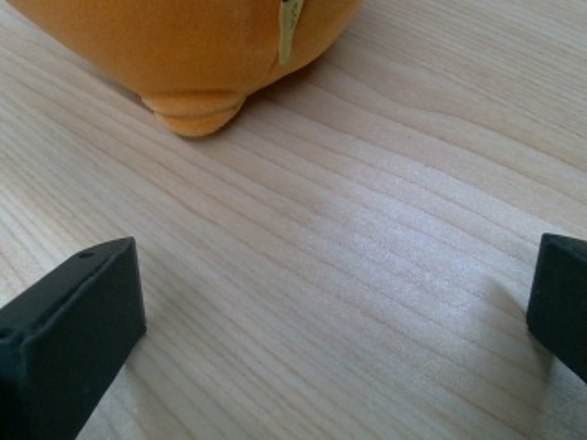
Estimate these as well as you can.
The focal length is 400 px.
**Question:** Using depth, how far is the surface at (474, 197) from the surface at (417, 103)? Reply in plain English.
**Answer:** They're about 4 cm apart.

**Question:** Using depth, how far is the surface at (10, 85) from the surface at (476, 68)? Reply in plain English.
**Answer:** They're about 16 cm apart.

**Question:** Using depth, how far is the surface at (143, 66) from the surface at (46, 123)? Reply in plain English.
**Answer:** They're about 6 cm apart.

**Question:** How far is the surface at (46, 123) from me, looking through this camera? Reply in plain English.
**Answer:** Roughly 13 cm from the viewpoint.

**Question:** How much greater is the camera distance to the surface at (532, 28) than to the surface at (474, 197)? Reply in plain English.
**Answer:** Approximately 3 cm.

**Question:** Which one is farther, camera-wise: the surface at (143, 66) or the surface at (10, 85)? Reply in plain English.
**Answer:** My answer is the surface at (10, 85).

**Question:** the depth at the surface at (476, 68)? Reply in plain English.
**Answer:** I'd estimate 14 cm.

